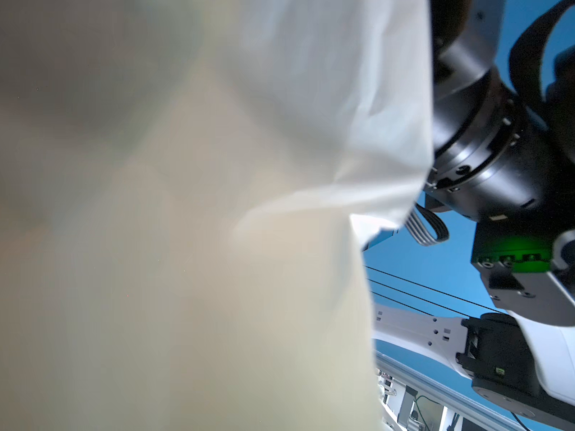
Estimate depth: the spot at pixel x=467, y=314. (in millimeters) 693 millimeters.
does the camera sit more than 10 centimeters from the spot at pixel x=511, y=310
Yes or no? Yes.
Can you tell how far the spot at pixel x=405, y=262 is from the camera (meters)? 0.772 meters.
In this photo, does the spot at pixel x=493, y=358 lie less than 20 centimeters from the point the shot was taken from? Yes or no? No.
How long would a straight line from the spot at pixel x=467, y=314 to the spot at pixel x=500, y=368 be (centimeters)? 44.4 centimeters.
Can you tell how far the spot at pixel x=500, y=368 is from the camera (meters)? 0.320 meters.
